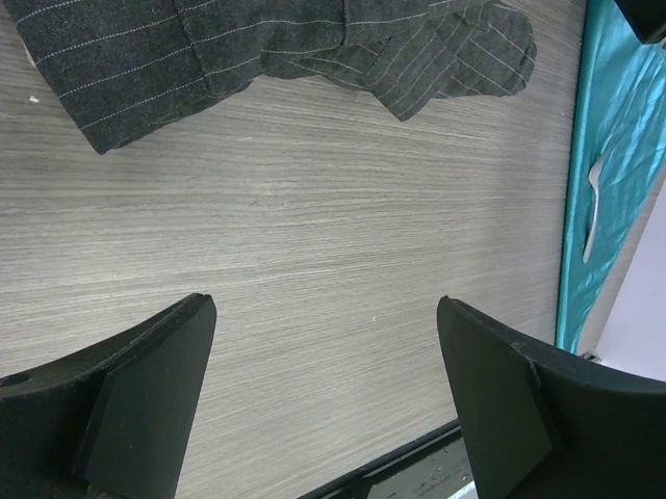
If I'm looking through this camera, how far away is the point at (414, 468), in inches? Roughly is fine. 19
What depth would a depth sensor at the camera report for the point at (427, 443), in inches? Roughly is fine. 19
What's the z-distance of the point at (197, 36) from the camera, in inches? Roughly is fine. 6
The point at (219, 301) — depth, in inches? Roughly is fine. 10
